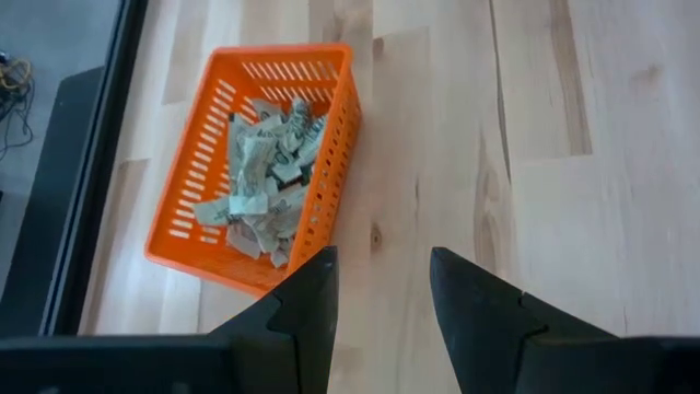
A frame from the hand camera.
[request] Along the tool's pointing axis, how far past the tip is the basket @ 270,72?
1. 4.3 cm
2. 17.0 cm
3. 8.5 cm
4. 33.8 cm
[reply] 2
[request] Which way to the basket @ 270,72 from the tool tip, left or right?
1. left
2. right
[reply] 1
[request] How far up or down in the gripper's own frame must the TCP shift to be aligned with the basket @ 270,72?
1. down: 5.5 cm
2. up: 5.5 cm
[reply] 2
